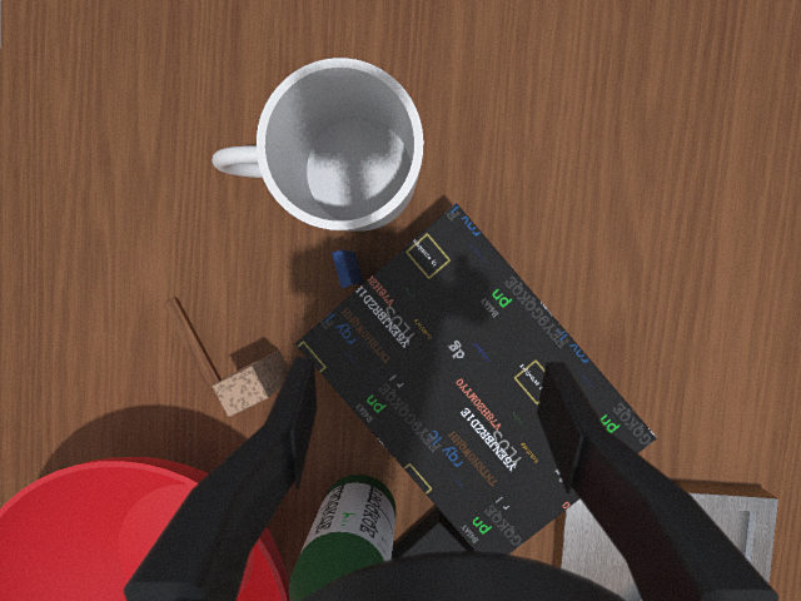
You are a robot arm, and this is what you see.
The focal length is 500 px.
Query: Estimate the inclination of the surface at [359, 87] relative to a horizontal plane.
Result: 87°
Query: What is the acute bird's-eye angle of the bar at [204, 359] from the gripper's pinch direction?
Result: 62°
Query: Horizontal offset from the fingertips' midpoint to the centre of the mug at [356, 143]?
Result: 114 millimeters
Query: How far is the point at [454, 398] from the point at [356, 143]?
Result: 191 millimeters
